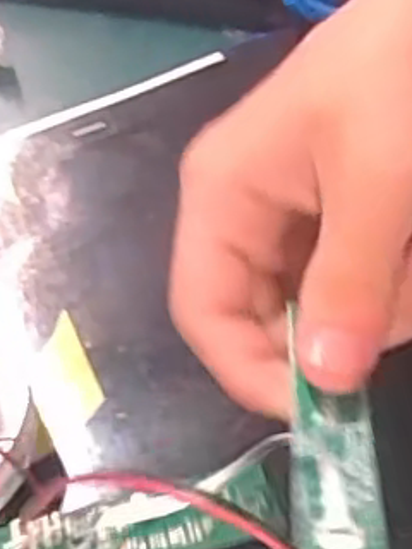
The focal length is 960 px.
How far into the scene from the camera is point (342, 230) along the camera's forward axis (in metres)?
0.227

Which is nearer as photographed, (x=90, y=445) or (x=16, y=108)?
(x=90, y=445)

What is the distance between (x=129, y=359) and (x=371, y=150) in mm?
140

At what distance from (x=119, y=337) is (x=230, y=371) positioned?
110 mm

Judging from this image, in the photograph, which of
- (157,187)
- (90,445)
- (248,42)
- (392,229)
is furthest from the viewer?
(248,42)

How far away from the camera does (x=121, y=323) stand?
342mm

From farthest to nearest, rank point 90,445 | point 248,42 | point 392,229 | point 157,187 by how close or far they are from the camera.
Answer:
point 248,42
point 157,187
point 90,445
point 392,229

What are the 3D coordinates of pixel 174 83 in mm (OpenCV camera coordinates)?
(-13, -81, 399)

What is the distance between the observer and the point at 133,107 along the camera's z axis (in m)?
0.393

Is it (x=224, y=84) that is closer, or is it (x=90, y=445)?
(x=90, y=445)

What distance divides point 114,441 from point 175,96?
15.0 centimetres

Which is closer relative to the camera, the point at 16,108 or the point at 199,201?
the point at 199,201

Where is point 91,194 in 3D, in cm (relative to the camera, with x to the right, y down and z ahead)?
(-4.4, -3.1, 37.0)

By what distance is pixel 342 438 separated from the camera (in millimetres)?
222

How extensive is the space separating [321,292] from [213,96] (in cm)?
18.9

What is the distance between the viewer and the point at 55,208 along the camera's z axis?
36.5 centimetres

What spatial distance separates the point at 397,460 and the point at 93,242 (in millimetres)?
133

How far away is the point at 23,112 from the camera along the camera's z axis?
1.315 feet

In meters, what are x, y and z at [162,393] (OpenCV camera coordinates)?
(-0.015, 0.040, 0.328)

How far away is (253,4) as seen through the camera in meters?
0.415

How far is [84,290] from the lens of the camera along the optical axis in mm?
350

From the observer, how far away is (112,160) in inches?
14.89

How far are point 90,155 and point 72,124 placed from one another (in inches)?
0.71
